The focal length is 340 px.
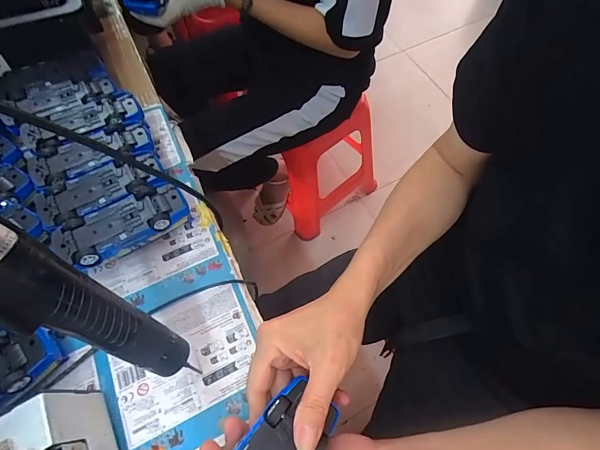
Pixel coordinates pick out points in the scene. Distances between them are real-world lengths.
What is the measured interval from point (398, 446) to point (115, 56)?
68.2 cm

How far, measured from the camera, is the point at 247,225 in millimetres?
1166

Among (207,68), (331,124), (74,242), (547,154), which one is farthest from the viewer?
(207,68)

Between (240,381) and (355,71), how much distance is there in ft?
2.043

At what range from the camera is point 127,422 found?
12.98 inches

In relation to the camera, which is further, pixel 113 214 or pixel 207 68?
pixel 207 68

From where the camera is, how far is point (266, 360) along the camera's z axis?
27.9 cm

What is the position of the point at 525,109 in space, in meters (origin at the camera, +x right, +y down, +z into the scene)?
(0.183, -0.094, 0.258)

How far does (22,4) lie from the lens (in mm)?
512

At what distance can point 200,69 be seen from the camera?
1.177 m

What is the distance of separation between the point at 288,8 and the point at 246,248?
699 millimetres

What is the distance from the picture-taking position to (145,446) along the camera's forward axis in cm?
32.0

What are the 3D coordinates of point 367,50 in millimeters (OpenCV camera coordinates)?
(132, -336, 643)

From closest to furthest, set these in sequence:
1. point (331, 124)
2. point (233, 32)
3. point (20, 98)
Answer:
point (20, 98) → point (331, 124) → point (233, 32)

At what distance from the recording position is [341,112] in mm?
806

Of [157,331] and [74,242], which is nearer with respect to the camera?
[157,331]

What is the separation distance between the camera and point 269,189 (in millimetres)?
1110

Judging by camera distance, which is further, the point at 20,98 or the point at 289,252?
the point at 289,252

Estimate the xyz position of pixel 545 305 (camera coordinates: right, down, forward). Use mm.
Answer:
(247, 82, 318)

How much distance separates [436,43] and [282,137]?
1.319m

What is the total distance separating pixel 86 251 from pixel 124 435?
17.8 cm

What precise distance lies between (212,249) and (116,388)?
0.521 feet

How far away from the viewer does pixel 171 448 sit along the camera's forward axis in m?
0.317
